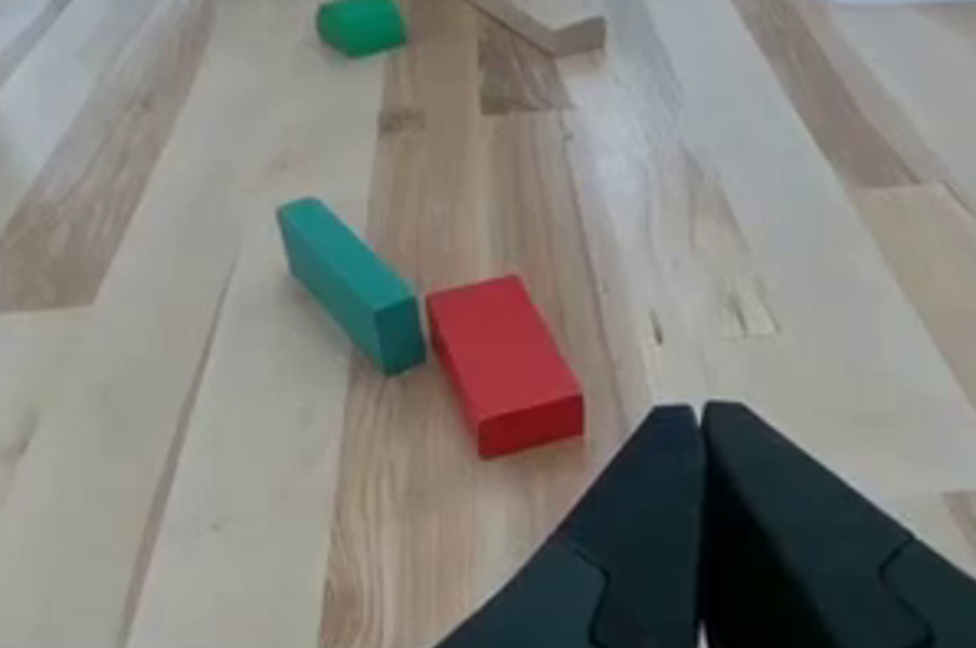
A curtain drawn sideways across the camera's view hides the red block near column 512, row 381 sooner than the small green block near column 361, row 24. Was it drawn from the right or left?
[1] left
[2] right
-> [2] right
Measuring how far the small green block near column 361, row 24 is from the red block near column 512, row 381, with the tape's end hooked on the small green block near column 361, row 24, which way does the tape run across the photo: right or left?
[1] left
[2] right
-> [2] right
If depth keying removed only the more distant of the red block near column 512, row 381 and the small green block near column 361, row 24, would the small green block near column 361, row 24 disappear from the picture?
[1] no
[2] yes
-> [2] yes
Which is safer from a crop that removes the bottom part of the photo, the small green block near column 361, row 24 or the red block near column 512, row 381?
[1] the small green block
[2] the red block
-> [1] the small green block
